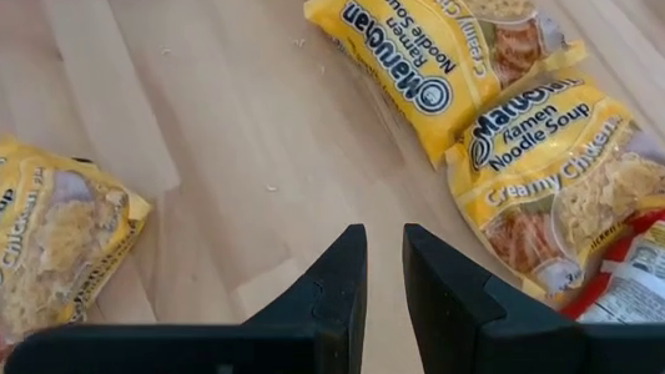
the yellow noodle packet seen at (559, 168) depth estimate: 22.4 cm
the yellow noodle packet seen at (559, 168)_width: 12.0 cm
